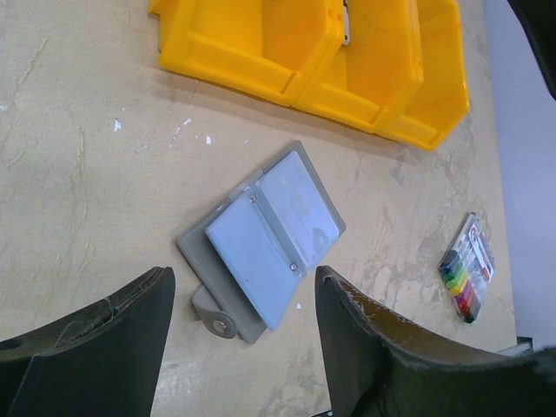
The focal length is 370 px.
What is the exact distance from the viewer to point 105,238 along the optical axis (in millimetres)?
233

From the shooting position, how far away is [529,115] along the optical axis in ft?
2.31

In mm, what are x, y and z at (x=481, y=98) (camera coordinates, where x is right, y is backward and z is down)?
(371, -694, -201)

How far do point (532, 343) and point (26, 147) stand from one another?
80.5cm

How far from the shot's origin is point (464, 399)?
0.157 ft

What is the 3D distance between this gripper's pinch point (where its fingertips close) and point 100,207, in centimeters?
13.5

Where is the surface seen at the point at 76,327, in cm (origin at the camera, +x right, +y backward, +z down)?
(-4.5, -8.1, 2.7)

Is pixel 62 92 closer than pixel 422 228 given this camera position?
Yes

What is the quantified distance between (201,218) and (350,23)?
29.5 centimetres

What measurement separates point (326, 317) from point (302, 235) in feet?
0.68

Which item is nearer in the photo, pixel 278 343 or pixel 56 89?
pixel 56 89

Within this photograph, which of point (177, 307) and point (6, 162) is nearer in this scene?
point (6, 162)

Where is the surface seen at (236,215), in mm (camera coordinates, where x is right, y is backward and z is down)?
(-32, -282, 5)

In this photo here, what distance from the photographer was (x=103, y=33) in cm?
24.9

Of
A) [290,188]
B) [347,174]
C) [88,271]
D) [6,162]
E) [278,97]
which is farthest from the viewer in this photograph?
[347,174]

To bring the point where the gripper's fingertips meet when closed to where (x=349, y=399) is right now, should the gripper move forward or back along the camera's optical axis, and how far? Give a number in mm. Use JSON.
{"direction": "back", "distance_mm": 53}

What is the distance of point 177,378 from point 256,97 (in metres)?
0.23

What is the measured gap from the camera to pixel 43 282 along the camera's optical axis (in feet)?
0.68

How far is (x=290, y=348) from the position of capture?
32.2 centimetres

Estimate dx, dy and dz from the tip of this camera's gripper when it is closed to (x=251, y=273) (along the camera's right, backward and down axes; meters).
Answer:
(-0.006, -0.128, 0.021)

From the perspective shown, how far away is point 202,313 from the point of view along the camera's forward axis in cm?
25.2

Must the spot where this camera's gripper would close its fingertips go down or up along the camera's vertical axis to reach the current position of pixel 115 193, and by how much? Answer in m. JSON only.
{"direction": "up", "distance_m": 0.036}

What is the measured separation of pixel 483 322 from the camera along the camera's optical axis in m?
0.58

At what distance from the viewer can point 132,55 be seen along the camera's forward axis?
26.0 cm

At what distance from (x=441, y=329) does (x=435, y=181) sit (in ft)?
0.66

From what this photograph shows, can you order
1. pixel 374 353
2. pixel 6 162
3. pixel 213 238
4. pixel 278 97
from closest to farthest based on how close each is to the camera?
pixel 374 353
pixel 6 162
pixel 213 238
pixel 278 97

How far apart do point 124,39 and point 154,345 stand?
0.23m
